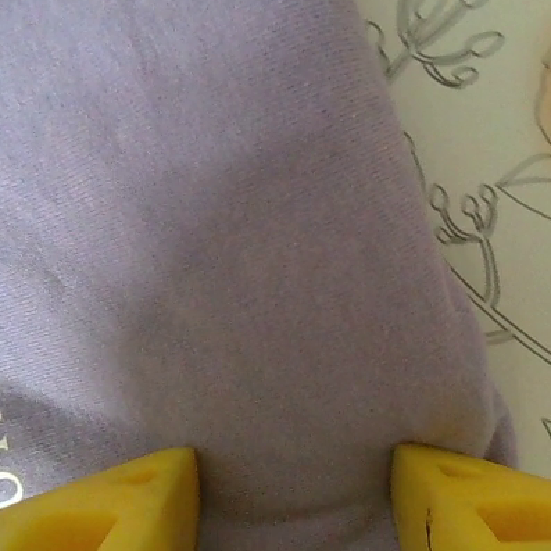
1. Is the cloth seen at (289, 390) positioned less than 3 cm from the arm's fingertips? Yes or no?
yes
